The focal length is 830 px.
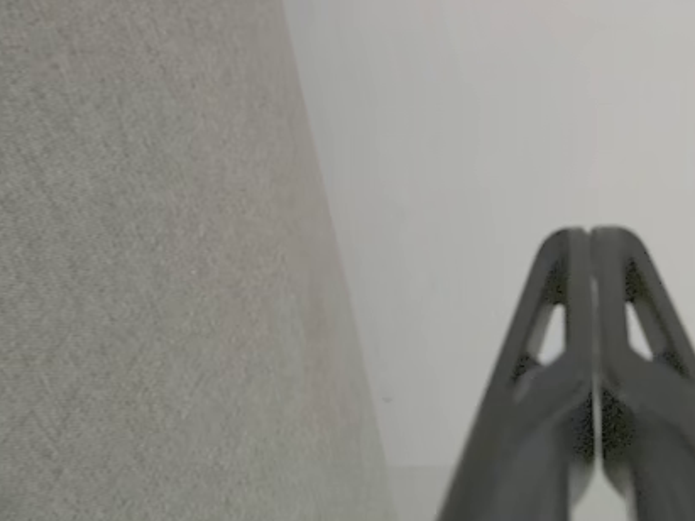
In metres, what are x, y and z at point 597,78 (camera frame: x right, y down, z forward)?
(0.175, -0.130, 0.575)

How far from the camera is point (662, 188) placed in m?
0.616

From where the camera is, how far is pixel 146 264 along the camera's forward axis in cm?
29.0

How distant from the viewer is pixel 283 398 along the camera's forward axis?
1.317 ft

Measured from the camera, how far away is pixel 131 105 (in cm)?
27.8

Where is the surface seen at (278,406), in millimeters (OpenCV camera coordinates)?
(-27, 61, 398)

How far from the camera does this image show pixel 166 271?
0.302 m

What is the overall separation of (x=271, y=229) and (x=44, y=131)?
0.508ft

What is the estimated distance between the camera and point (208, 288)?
0.330 meters

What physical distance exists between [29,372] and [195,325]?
0.269 feet

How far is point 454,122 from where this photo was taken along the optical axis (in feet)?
2.111

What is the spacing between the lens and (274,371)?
393 mm

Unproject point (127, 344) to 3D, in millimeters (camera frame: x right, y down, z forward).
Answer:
(-63, 23, 285)

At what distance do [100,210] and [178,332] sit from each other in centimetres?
5.9

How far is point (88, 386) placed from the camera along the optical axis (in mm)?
268
